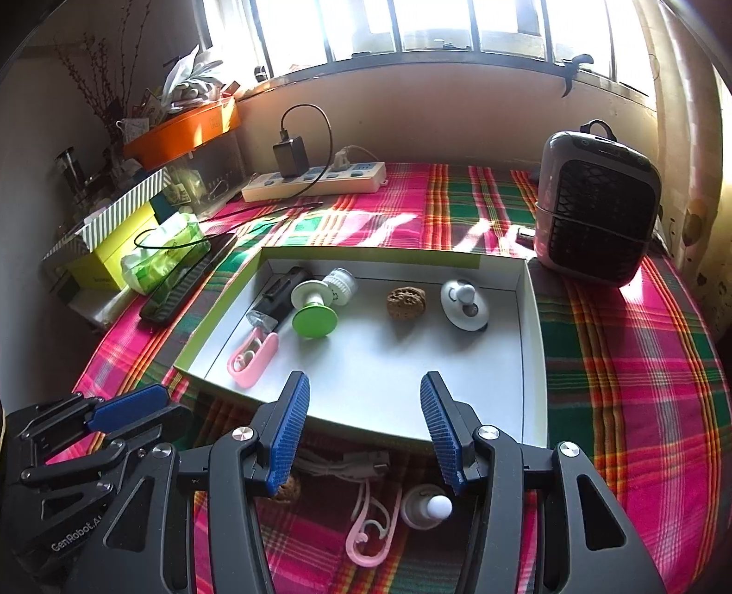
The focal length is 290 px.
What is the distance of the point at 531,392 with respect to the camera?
5.72 inches

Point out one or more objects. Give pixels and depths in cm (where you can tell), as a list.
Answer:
- coiled white cable [351, 461]
- box [534, 348]: 15.4 cm
- walnut [288, 490]: 11.9 cm
- pink clip [370, 535]: 10.5 cm
- white knob [432, 508]: 9.8 cm
- plaid desk [633, 367]

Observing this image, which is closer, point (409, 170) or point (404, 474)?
point (404, 474)

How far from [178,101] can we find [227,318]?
0.452 metres

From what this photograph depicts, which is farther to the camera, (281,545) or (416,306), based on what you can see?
(416,306)

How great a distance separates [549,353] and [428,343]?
0.305 feet

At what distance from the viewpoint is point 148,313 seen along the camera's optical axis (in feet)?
0.885

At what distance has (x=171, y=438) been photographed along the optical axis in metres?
0.108

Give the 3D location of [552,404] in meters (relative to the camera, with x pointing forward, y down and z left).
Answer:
(0.147, 0.069, -0.122)

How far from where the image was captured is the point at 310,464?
0.141 metres

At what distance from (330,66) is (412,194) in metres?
0.331

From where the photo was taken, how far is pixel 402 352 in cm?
19.6

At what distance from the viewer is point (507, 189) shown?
369mm

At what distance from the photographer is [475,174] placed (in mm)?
417

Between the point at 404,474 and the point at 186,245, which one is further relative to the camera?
the point at 186,245

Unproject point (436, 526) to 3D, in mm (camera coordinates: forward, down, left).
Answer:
(111, 121, -38)

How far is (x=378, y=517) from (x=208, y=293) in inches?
11.00

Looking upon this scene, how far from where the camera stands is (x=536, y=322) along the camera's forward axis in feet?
0.504
